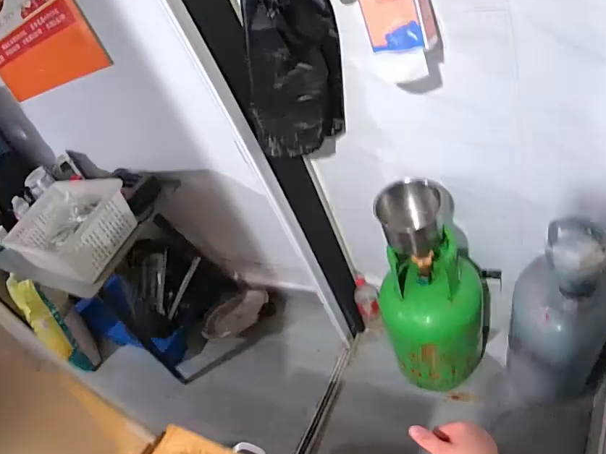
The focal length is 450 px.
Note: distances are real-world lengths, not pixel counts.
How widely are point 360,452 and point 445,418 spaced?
0.32m

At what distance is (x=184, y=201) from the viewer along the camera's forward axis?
1.72m

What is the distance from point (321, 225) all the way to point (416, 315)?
43.5 centimetres

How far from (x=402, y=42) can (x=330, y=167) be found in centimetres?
58.1

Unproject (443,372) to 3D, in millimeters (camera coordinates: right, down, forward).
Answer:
(446, 446, 1287)

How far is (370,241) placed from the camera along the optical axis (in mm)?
1557

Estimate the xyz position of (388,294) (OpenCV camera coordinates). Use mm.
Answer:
(251, 194, 1279)

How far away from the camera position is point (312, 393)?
162.7 cm

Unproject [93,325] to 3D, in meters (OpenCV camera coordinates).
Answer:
(-1.098, 0.519, 2.129)

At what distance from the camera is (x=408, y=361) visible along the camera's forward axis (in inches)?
52.22

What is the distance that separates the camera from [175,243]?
6.449 feet

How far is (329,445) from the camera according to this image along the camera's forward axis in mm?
1465

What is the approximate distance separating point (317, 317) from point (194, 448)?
43.33 inches

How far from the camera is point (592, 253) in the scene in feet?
2.89

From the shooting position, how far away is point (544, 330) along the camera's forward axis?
1001 millimetres

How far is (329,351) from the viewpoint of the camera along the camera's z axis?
1.75 meters
